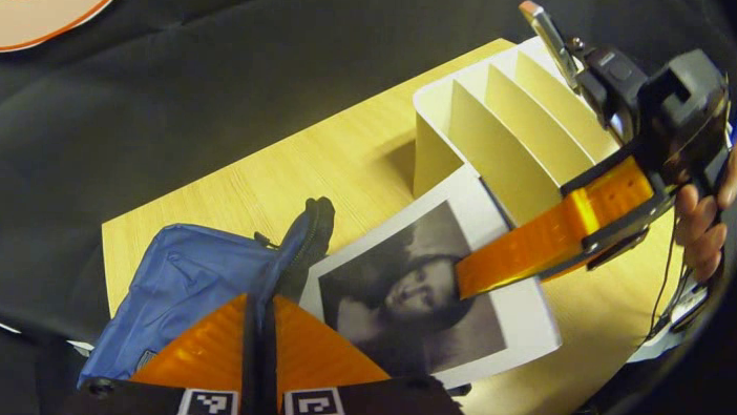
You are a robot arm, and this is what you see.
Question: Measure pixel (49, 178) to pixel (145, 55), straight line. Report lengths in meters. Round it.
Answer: 0.29 metres.

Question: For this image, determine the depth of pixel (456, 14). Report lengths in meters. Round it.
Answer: 0.58 metres.

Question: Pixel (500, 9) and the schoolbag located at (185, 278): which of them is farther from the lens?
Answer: Pixel (500, 9).

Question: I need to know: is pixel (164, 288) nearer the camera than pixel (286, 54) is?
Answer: Yes.

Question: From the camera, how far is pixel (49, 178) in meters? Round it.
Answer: 0.34 metres.

